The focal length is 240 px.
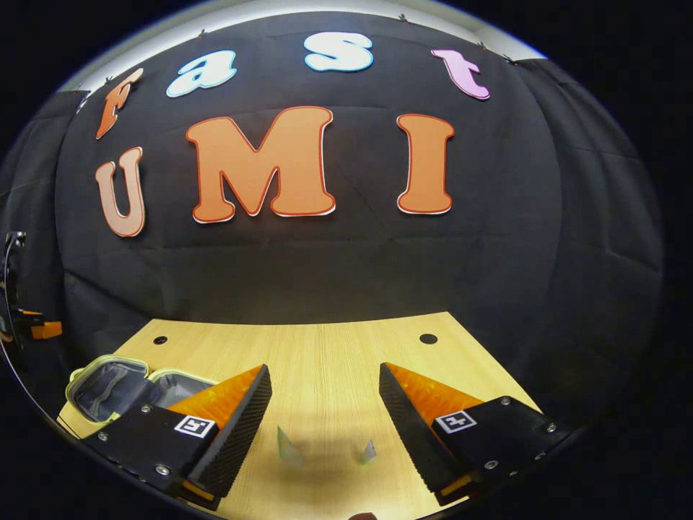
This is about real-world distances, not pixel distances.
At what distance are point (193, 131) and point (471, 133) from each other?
72.1cm

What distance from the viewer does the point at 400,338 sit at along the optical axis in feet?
2.025

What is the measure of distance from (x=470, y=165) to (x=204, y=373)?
0.927m

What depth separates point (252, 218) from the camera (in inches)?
20.52

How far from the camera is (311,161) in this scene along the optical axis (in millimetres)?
478

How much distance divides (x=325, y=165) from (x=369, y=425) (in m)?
0.618

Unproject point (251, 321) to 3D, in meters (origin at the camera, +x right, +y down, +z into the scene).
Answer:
(-0.296, 0.222, 0.667)

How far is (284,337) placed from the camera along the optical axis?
62.0 centimetres

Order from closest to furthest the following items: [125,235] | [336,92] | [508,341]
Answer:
[336,92]
[125,235]
[508,341]

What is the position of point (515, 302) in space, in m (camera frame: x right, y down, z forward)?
(0.677, 0.180, 0.723)

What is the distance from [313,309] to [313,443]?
0.434 meters

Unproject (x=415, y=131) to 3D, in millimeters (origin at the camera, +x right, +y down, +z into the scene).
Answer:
(179, -353, 472)

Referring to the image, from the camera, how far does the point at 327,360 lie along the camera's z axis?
20.82 inches

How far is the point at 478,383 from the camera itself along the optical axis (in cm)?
40.4

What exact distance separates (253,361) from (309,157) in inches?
22.86

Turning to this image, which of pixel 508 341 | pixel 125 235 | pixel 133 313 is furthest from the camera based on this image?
pixel 508 341

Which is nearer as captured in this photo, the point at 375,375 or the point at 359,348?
the point at 375,375

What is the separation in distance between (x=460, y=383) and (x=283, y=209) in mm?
621

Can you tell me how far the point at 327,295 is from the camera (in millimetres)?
646

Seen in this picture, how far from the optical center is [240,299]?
24.59 inches

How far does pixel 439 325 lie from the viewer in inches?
26.39

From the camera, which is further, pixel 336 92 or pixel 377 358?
pixel 377 358

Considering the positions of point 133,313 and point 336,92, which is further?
point 133,313
